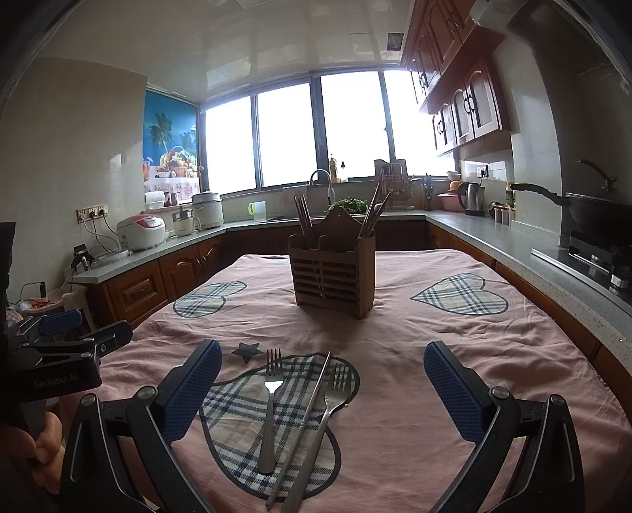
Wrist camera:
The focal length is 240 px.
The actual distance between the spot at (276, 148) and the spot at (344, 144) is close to 68.7 cm.
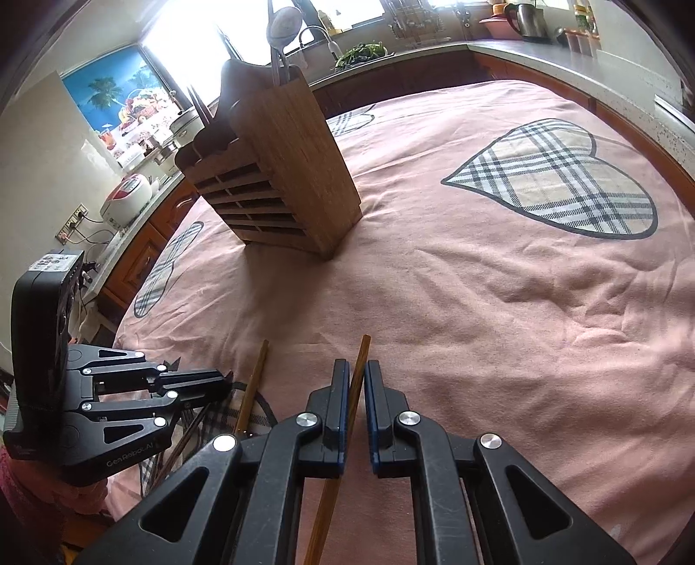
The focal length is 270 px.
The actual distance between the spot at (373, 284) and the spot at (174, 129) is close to 189.5 cm.
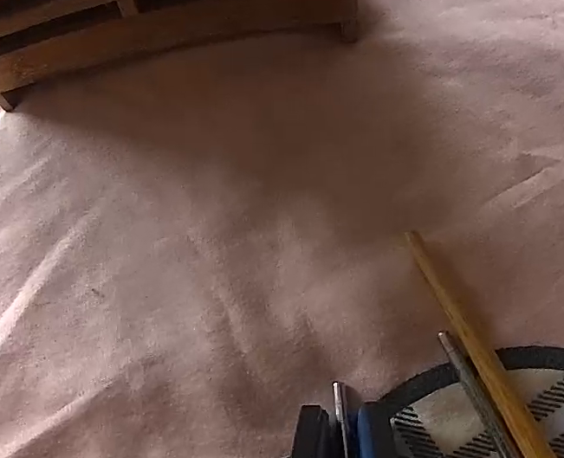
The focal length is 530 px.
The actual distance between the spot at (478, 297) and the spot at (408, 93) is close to 6.9 cm.
